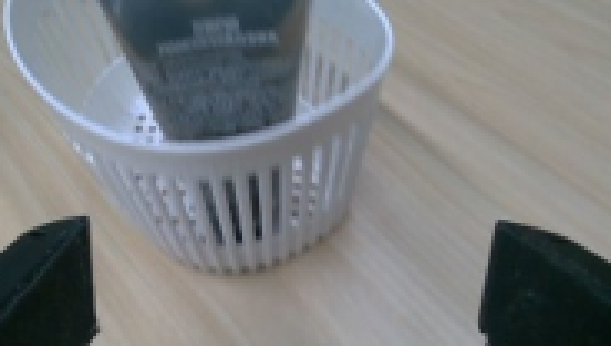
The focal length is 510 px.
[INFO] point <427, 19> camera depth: 34 cm
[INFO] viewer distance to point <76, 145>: 18 cm
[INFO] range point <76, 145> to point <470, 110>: 21 cm
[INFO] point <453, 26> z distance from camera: 34 cm
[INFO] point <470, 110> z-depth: 30 cm
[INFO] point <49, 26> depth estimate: 22 cm
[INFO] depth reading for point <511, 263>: 9 cm
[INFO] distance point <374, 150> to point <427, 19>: 11 cm
